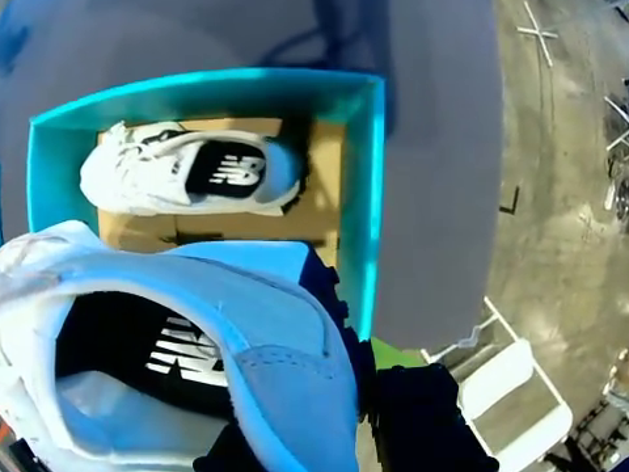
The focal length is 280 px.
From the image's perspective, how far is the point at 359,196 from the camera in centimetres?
23.1

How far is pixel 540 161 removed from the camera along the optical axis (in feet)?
3.615

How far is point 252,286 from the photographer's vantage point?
0.290ft

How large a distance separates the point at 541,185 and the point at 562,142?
0.356m

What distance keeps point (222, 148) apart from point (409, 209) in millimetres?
238

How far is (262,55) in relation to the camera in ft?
0.953

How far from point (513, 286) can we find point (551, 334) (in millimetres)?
753

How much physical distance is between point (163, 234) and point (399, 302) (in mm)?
335

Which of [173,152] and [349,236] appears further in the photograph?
[349,236]

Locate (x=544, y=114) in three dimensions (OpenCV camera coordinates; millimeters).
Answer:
(1264, -692, 1040)

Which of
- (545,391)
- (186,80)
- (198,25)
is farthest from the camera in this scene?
(545,391)

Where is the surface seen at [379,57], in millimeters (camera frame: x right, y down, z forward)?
(77, -230, 295)

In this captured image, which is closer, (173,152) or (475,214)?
(173,152)

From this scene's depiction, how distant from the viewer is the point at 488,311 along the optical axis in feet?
4.098

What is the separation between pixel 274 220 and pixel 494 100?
0.360m

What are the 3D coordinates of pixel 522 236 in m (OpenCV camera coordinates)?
(1.114, 0.006, 1.193)

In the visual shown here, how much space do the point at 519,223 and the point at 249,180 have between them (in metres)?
1.456

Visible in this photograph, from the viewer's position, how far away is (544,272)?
1.252 m

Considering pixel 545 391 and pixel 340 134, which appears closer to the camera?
pixel 340 134

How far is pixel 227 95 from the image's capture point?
21.4 centimetres

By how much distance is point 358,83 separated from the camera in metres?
0.179

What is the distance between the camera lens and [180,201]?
21.5cm

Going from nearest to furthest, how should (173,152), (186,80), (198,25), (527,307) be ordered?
(186,80) < (173,152) < (198,25) < (527,307)
